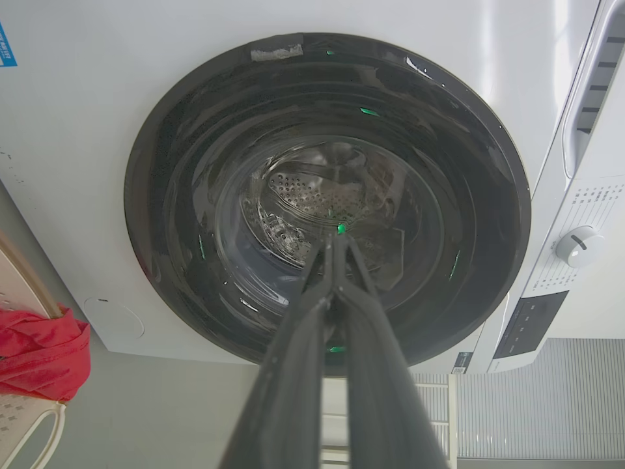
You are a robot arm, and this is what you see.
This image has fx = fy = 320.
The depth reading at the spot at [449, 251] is 0.41 m.
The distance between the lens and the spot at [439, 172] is 0.34 m.
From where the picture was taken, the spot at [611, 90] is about 0.29 m away.
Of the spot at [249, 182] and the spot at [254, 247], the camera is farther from the spot at [254, 247].
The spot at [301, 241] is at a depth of 0.49 m.
